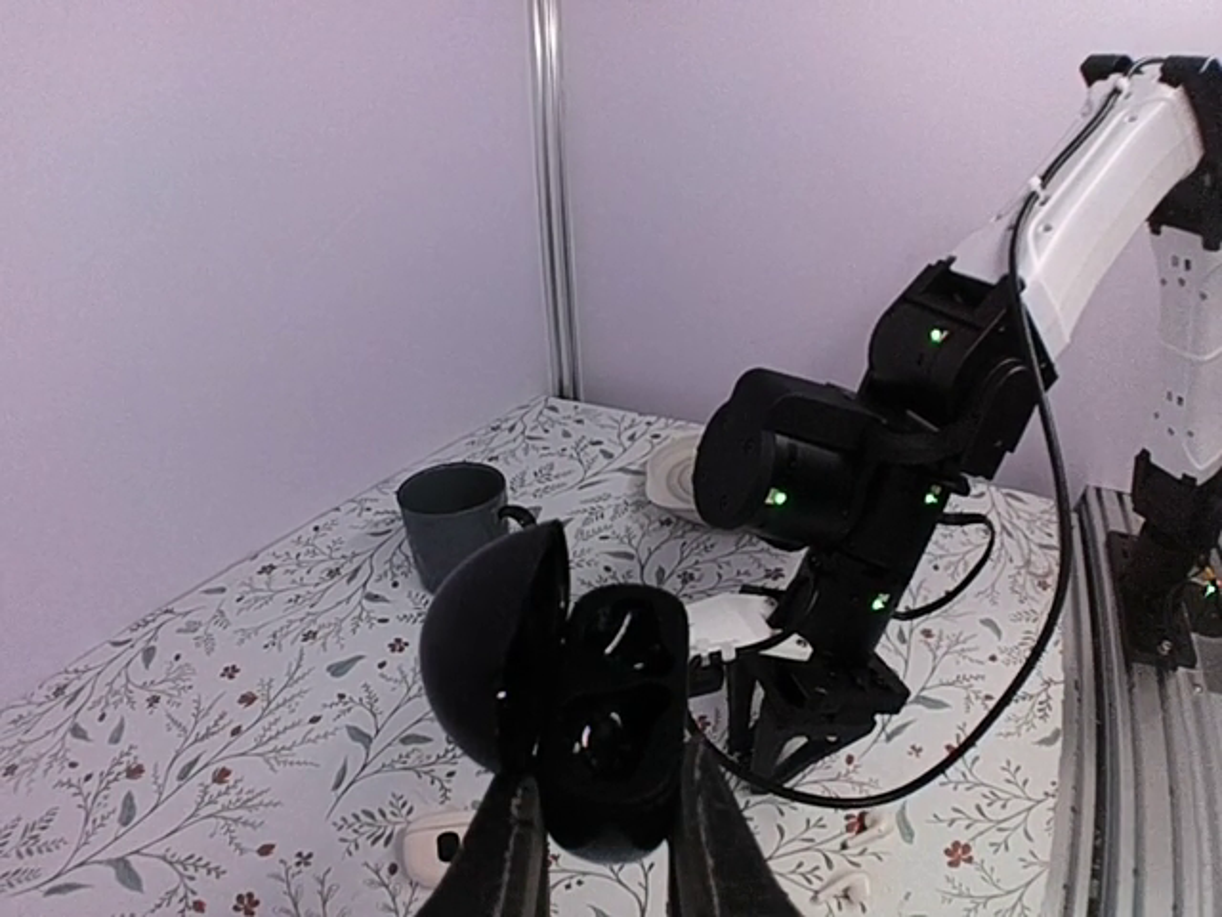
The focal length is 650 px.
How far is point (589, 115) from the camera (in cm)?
79.9
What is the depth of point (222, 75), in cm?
44.6
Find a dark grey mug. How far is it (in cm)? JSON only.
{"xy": [443, 530], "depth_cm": 48.7}
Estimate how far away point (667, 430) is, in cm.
82.5
